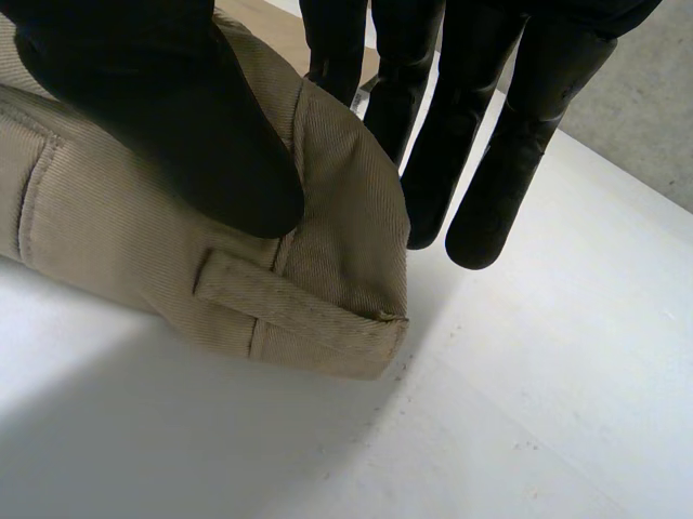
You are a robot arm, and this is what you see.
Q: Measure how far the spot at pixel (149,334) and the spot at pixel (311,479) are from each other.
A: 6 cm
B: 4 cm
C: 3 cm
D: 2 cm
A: A
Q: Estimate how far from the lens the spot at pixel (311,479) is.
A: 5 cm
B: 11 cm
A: B
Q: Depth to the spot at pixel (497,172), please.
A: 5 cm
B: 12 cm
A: B
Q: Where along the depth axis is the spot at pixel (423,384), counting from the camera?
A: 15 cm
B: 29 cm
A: A
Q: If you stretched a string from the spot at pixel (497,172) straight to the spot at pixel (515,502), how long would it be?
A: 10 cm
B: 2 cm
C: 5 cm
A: A
